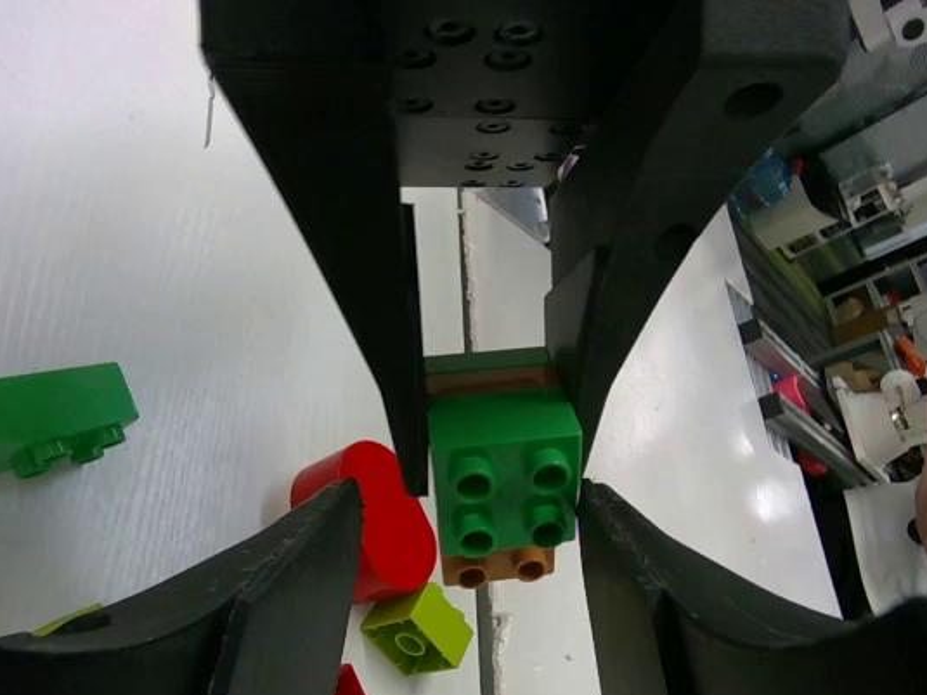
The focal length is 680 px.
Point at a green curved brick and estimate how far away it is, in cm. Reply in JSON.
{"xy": [33, 418], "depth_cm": 18.4}
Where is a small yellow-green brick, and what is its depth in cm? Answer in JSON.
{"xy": [418, 630], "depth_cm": 27.1}
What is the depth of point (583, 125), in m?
0.135
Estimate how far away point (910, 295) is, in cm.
512.2
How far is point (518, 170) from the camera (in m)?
0.164
